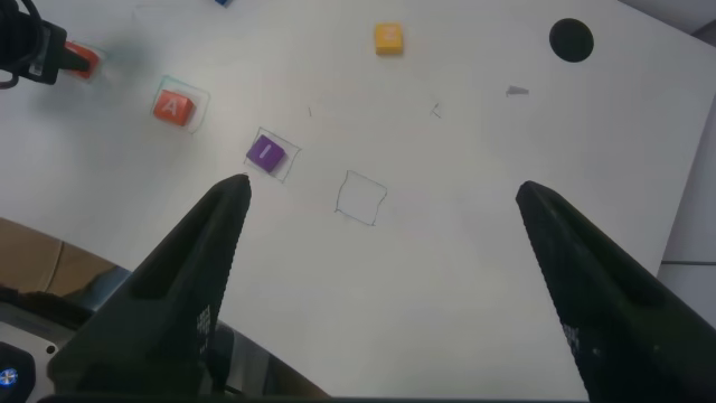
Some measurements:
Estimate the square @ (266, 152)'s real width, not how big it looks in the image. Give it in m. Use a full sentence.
The physical width of the square @ (266, 152) comes out to 0.032 meters.
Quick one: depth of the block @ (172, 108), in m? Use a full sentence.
The block @ (172, 108) is at a depth of 0.389 meters.
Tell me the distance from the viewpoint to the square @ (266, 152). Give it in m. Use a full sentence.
The distance between the lens and the square @ (266, 152) is 0.392 meters.
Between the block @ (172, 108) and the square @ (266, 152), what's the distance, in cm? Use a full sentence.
The distance from the block @ (172, 108) to the square @ (266, 152) is 11.2 centimeters.
